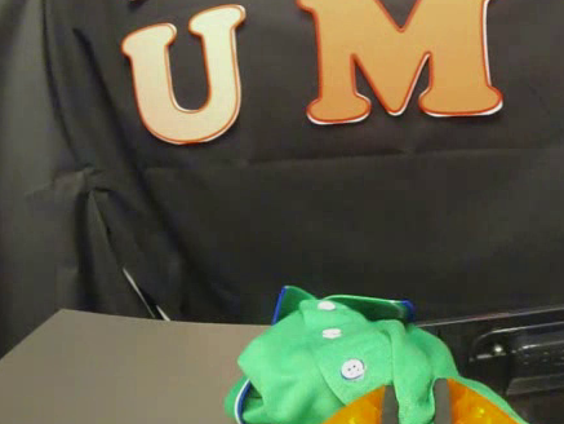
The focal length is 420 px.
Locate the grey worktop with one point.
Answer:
[97,407]

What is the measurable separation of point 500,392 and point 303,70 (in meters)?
0.748

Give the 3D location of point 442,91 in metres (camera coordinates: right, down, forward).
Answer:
(0.297, -0.273, 0.748)

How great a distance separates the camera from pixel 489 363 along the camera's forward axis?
1.160 ft

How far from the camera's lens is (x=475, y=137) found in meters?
0.758

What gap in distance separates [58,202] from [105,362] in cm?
76.3

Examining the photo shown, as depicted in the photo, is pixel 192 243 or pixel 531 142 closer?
pixel 531 142

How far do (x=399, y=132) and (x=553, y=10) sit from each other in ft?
1.412

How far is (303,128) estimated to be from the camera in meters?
0.884

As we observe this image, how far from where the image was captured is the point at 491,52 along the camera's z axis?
2.253 ft

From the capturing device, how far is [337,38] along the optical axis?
780 millimetres

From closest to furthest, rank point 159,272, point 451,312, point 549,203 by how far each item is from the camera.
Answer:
point 549,203 → point 451,312 → point 159,272

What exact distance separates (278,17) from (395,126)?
0.368 metres

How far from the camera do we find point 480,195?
0.794m

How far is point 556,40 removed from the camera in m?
0.626

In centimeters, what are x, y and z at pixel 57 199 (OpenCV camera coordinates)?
(-60.8, -3.8, 101.1)

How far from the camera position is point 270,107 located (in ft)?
2.928

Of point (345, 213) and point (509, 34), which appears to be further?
point (345, 213)
